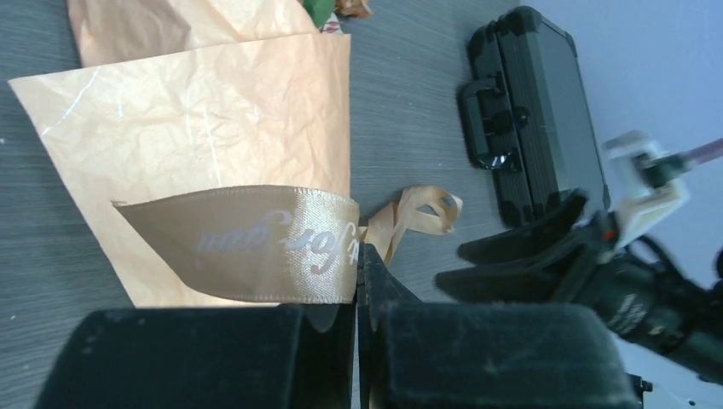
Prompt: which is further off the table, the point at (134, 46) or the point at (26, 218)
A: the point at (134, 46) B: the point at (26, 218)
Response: A

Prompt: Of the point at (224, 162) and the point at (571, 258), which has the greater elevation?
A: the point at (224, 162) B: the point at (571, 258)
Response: B

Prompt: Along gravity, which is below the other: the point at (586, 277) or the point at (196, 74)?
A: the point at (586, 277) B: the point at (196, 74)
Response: B

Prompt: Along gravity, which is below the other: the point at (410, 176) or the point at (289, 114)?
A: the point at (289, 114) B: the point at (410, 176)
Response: B

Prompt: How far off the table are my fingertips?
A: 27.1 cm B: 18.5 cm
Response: B

